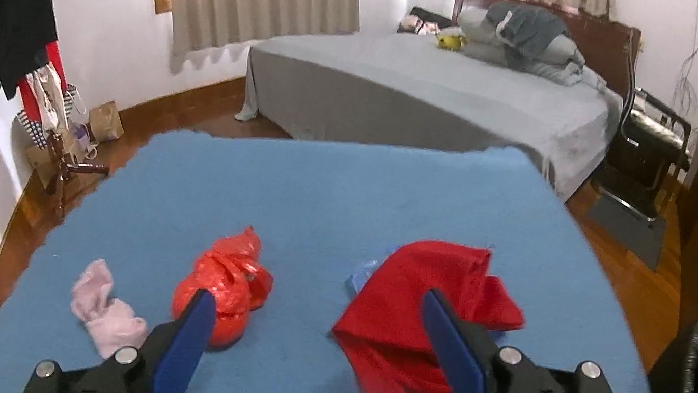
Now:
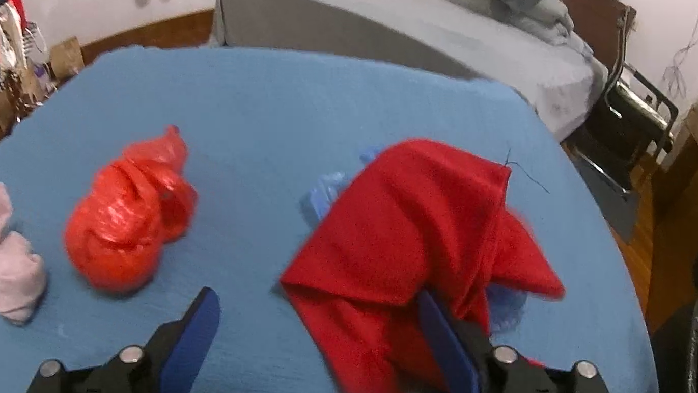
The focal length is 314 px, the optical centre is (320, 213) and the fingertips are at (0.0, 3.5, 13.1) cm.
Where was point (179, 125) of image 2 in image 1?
[251, 222]
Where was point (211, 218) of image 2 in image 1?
[282, 293]
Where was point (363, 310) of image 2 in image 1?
[385, 352]
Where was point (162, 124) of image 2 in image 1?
[232, 216]
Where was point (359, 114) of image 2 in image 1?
[385, 203]
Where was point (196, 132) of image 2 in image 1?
[260, 222]
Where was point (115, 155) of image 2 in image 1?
[206, 247]
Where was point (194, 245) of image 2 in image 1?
[270, 312]
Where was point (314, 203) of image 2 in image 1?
[355, 283]
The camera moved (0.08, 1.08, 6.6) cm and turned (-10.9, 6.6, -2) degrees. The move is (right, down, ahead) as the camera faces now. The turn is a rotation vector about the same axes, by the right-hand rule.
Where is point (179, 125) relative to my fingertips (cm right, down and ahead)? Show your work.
Match in image 1: (251, 222)
Lens distortion: too large to triangulate
Estimated depth ≈ 21.1 cm
Right of the camera ≈ -10.5 cm
Down from the camera ≈ -6.5 cm
Offset = (right, down, depth) − fingertips = (-10.5, -6.5, 21.1) − (0.0, 3.5, 13.1) = (-10.5, -10.0, 8.0) cm
If I closed now, would that point be between the fingertips? no
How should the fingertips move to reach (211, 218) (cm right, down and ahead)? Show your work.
Match in image 1: (282, 293)
Lens distortion: too large to triangulate
Estimated depth ≈ 15.6 cm
Right of the camera ≈ -5.6 cm
Down from the camera ≈ 0.3 cm
Offset = (right, down, depth) − fingertips = (-5.6, 0.3, 15.6) − (0.0, 3.5, 13.1) = (-5.6, -3.2, 2.5) cm
If I closed now, would that point be between the fingertips? no
